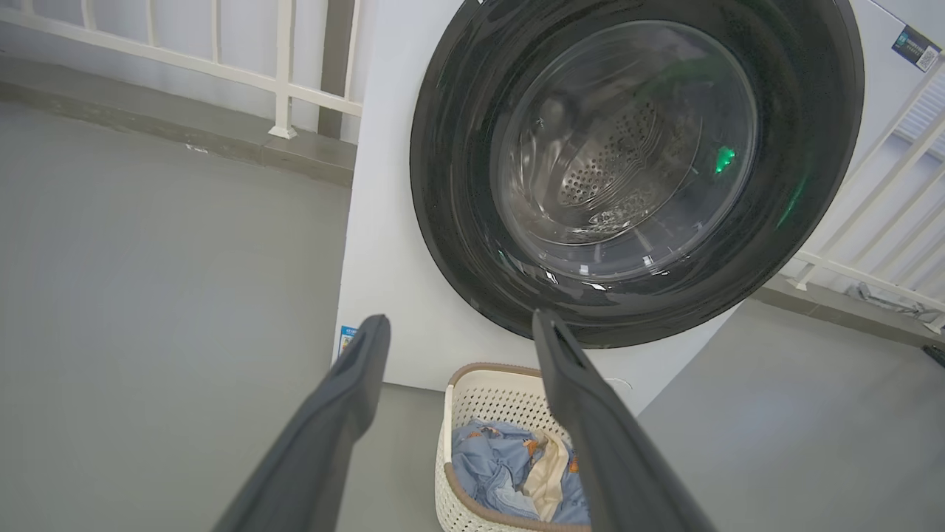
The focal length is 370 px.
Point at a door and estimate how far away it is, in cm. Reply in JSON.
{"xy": [635, 171], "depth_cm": 45.8}
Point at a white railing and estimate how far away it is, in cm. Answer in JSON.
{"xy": [280, 81], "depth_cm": 105.8}
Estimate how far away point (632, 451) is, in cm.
6.9
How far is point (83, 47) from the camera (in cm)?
104.7
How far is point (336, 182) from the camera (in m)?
1.08
